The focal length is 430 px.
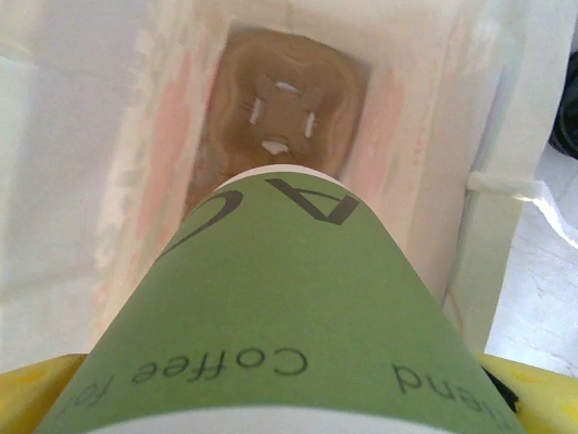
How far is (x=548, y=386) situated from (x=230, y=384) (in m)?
0.06

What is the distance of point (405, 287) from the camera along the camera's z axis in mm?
78

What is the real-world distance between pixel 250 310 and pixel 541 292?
0.40 metres

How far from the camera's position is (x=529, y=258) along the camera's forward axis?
0.39 metres

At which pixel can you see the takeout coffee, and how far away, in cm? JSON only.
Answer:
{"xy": [275, 312], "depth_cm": 6.2}

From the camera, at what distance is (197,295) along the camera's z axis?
0.223 feet

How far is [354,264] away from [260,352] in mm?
28

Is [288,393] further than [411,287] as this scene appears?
No

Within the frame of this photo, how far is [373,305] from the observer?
0.07 m

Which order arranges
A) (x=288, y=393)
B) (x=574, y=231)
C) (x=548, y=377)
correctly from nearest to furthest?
(x=288, y=393)
(x=548, y=377)
(x=574, y=231)

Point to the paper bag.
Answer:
(58, 116)

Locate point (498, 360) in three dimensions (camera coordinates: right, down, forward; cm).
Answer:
(4.2, 2.9, 8.7)

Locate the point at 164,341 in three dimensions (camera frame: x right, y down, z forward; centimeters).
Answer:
(-1.8, 1.8, 6.0)

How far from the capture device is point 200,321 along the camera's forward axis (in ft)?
0.20

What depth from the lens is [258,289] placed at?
0.220 feet

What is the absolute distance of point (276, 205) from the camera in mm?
92

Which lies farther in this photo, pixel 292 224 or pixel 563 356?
pixel 563 356

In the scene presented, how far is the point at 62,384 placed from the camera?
0.08 metres

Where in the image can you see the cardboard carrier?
(291, 100)

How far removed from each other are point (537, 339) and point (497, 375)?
378 mm
